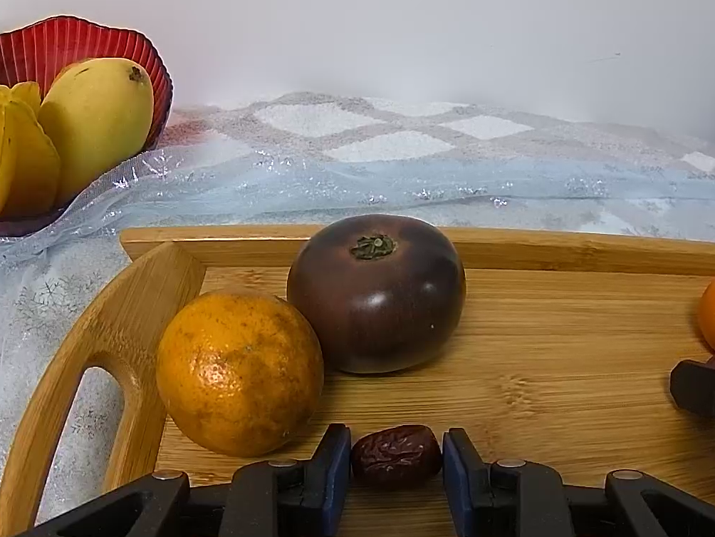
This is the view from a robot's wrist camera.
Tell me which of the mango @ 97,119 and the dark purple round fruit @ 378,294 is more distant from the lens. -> the mango
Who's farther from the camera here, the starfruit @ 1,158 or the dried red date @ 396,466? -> the starfruit
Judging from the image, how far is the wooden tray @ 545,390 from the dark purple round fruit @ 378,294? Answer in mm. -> 78 millimetres
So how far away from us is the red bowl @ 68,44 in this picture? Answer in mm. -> 334 millimetres
